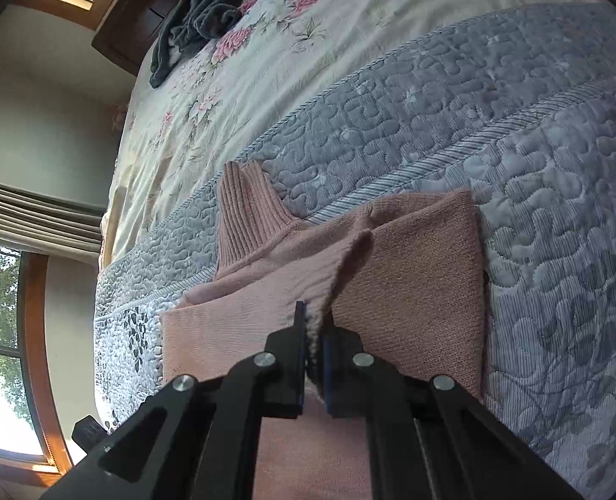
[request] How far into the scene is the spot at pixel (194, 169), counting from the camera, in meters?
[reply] 0.477 meters
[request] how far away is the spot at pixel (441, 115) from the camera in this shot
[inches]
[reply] 7.5 inches
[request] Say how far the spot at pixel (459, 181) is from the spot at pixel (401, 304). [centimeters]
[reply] 10.7 centimeters
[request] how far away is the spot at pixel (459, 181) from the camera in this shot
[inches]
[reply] 7.0 inches
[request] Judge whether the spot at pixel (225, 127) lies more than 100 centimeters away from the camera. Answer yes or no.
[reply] no
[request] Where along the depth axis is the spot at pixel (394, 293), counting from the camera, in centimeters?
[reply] 17.8 centimeters
